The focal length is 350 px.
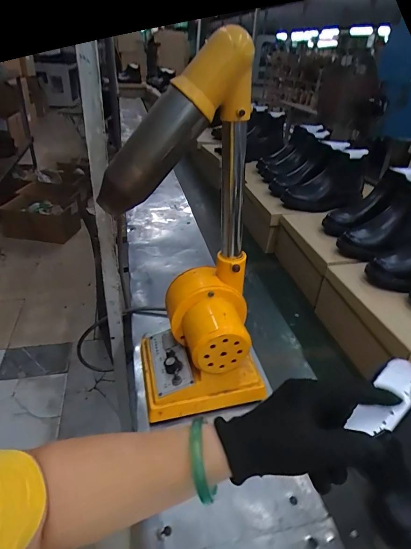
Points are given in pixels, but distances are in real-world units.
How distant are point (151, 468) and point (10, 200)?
254.2 cm

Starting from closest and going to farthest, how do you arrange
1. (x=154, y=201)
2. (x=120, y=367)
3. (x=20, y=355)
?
(x=154, y=201) < (x=120, y=367) < (x=20, y=355)

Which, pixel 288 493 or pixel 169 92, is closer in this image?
pixel 169 92

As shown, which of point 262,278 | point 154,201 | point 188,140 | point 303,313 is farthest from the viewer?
point 154,201

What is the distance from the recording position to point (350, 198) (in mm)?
1023

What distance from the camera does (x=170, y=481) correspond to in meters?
0.28

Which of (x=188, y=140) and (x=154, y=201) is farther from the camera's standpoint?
(x=154, y=201)

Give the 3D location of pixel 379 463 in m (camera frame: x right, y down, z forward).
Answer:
(0.142, 0.153, 0.282)

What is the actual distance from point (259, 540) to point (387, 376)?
26.2cm

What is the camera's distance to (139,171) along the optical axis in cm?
41.8

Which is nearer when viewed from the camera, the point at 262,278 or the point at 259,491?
the point at 259,491

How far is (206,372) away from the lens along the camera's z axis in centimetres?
51.9

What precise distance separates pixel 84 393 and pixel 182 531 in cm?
122.1

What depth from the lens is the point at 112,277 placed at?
66.9 centimetres

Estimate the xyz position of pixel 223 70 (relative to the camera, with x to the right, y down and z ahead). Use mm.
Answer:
(21, -228, 388)

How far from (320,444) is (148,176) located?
33.0 cm

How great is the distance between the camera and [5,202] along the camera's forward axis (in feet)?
7.81

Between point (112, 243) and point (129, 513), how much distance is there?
446mm

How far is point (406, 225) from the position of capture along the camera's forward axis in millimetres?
784

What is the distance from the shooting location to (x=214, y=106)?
1.374 ft

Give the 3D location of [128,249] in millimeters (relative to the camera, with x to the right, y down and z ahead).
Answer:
(-230, -74, 1030)

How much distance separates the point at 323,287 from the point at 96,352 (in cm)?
129.5

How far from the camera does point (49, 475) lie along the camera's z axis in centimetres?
29.6
